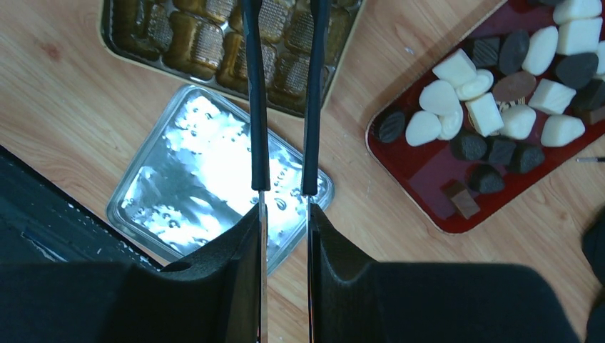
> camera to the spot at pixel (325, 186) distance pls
32.2 cm
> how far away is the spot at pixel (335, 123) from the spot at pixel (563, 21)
21.3 cm
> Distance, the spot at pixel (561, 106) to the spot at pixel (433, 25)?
14.2 cm
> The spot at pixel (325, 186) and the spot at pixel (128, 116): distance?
20.9 cm
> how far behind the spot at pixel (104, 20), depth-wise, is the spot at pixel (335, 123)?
8.1 cm
